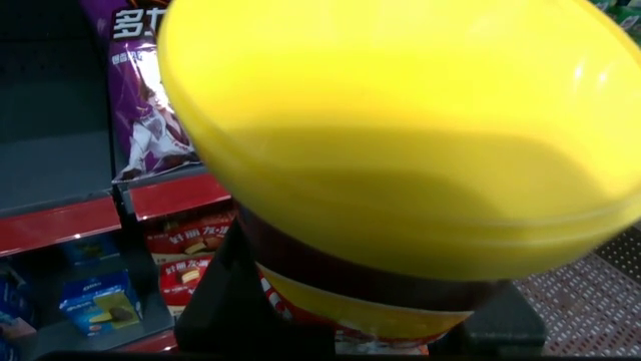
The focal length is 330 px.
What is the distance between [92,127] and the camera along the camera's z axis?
0.45 metres

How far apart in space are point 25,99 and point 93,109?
0.304ft

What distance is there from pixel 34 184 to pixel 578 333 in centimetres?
76.8

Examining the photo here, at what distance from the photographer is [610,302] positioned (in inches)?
21.60

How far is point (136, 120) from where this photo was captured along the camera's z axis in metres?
0.36

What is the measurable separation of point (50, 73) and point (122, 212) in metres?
0.30

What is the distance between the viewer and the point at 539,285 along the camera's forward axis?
21.72 inches

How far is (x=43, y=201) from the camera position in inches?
14.09

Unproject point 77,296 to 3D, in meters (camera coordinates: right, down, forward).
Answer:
(-0.412, 0.195, 0.564)

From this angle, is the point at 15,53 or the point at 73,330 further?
the point at 73,330

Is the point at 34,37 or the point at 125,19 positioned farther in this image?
the point at 34,37

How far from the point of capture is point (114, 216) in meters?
0.38

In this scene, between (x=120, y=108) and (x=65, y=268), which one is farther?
(x=65, y=268)

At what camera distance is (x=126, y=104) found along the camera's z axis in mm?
359

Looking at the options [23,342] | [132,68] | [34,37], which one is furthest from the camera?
[23,342]

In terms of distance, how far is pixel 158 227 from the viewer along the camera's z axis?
688mm

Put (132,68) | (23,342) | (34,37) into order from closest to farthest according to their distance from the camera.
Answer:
(132,68), (34,37), (23,342)

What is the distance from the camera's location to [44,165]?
39.2 cm

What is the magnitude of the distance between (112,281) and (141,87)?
1.332ft

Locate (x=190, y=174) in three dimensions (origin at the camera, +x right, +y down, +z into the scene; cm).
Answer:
(-15.8, -0.9, 40.8)

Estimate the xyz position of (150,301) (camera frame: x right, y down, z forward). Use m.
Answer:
(-0.354, 0.251, 0.696)

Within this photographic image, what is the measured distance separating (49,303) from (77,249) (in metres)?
0.12

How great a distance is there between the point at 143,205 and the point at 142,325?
1.346 ft
